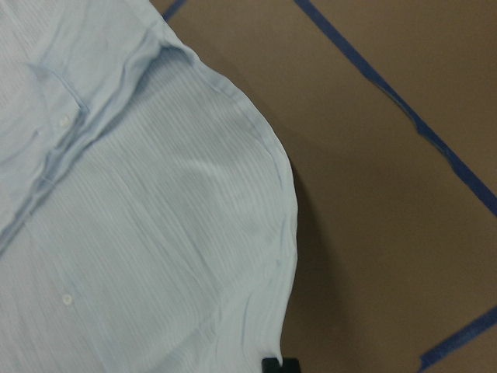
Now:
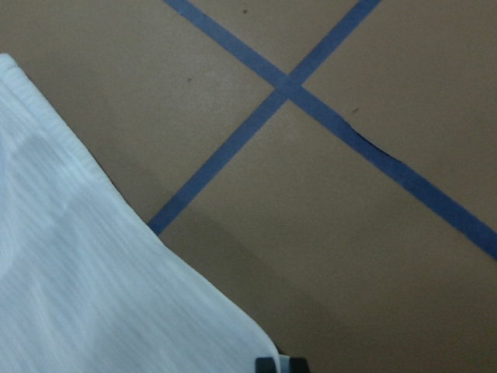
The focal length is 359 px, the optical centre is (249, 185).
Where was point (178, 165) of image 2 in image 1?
out of view
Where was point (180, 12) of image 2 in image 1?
out of view
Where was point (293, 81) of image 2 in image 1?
out of view
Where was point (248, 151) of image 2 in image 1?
out of view
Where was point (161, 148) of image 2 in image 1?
out of view
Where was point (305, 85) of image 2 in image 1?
out of view
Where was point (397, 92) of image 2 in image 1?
out of view
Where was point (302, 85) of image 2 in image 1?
out of view
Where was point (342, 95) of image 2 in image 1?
out of view
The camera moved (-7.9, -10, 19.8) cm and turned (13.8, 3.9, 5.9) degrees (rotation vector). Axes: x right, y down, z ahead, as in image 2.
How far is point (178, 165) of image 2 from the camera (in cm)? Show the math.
In image 1: out of view, so can't triangulate
Depth by eye ~ 20.5 cm
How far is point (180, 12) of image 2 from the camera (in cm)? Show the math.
In image 1: out of view, so can't triangulate
Depth by eye ~ 23.4 cm
